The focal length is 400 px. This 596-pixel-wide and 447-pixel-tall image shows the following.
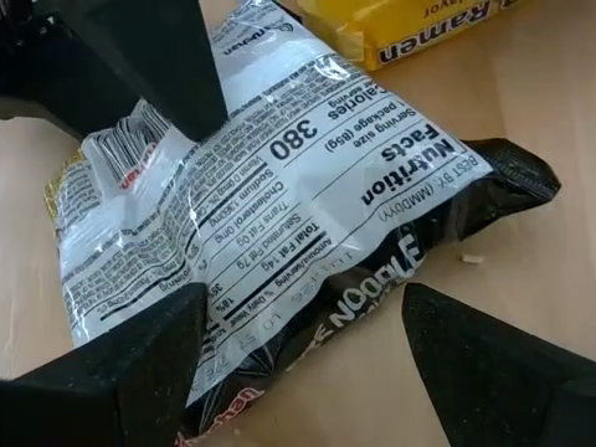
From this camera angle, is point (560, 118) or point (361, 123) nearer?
point (361, 123)

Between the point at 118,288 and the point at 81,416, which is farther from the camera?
the point at 118,288

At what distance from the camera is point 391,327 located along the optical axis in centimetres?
12.2

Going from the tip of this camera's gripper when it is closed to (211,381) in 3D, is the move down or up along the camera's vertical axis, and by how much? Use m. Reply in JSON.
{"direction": "down", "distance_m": 0.022}

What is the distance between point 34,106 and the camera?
14.8 cm

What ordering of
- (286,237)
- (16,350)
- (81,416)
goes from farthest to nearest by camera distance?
(16,350)
(286,237)
(81,416)

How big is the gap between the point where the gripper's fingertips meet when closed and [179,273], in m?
0.036

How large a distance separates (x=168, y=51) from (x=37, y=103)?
8.4 cm

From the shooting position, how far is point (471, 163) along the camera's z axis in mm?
105

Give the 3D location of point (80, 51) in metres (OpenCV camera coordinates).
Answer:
(-0.089, -0.070, 0.157)

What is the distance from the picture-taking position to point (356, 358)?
0.122 m

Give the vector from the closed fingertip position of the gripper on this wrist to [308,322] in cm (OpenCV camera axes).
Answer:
(0.2, 0.6, -0.4)

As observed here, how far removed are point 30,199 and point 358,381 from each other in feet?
0.558

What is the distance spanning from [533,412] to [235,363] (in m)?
0.067

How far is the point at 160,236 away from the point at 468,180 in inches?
3.39

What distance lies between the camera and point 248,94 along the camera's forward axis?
11.6 cm

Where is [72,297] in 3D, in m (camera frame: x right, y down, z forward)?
(-0.072, 0.024, 0.122)

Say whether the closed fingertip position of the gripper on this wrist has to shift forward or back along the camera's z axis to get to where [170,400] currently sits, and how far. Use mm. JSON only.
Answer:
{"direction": "back", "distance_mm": 31}

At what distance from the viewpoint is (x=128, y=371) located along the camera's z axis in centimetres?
6.0

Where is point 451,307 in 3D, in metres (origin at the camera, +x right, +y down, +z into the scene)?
(0.033, 0.018, 0.090)

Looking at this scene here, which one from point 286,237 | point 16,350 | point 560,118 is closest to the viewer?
point 286,237

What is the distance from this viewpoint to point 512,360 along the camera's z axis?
6.8cm

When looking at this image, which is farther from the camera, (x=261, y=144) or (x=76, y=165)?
(x=76, y=165)

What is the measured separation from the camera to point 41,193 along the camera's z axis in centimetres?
18.2

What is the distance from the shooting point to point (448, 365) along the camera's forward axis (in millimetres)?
85

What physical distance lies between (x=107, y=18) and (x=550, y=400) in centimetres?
11.3
